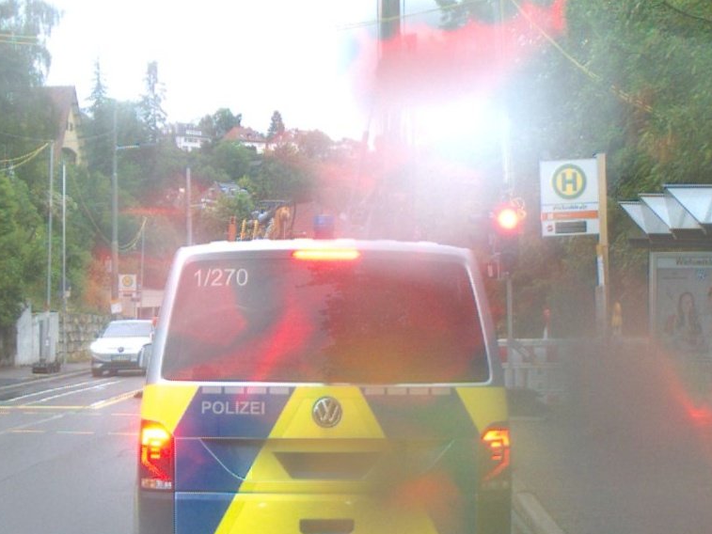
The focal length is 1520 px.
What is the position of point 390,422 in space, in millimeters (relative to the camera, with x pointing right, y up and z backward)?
(159, -686, -7014)

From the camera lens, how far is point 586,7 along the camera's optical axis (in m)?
35.8

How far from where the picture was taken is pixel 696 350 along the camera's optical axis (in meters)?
19.2

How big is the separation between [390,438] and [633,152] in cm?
2085

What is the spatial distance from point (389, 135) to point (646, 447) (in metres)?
40.9

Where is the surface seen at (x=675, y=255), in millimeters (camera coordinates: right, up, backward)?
(4008, 138, -19271)

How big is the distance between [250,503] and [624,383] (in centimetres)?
1685

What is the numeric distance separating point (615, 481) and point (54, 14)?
2108 inches

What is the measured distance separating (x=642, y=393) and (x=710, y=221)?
8.12 metres

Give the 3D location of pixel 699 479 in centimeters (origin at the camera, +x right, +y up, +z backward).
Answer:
(318, -188, -1417)

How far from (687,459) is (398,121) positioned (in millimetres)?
43240

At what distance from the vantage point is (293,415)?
22.9ft

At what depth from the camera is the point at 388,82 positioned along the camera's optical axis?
58655 mm

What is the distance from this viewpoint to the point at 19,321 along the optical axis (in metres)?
45.9

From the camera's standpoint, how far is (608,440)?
18051 millimetres

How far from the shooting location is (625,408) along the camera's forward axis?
73.9 ft

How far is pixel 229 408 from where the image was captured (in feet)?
23.0

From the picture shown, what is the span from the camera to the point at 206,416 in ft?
23.0
